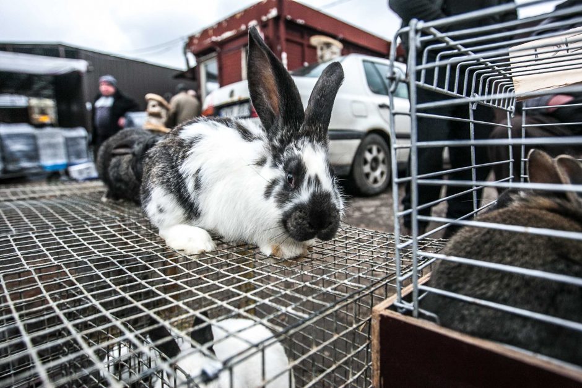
Determine the physical width of the person wearing knit hat at (109, 110).
[A] 0.50 m
[B] 0.82 m
A

How far away from the viewer does the person wearing knit hat at (109, 110) sit?
[A] 13.10 m
[B] 4.71 m
[C] 9.32 m
[D] 6.63 m
B

